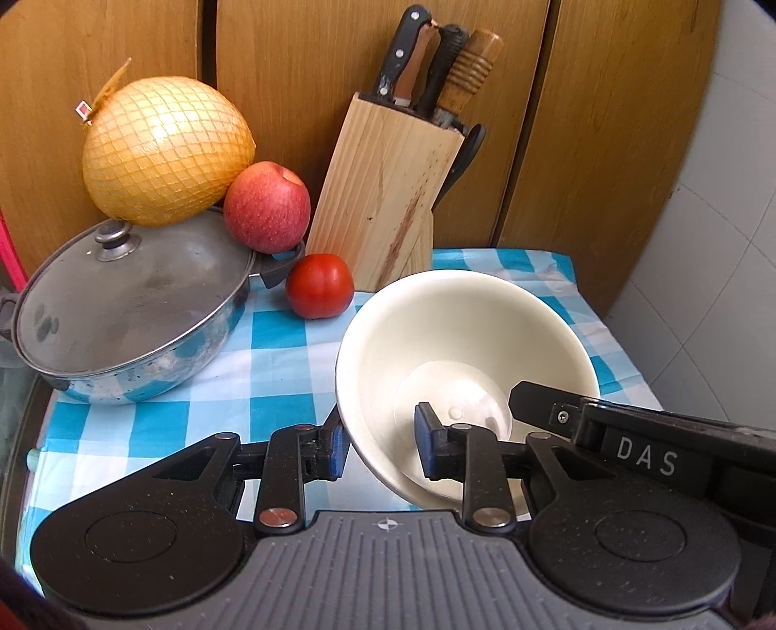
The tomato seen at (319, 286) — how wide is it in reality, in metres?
Looks like 0.069 m.
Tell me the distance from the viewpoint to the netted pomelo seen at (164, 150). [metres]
0.216 m.
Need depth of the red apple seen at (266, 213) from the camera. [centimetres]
Depth: 27.9 cm.
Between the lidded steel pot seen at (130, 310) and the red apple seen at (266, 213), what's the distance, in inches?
Around 5.4 in, point to point.
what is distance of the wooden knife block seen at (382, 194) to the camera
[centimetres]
33.9 cm or so.
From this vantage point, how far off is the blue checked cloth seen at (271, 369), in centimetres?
It's 32.1 cm away.
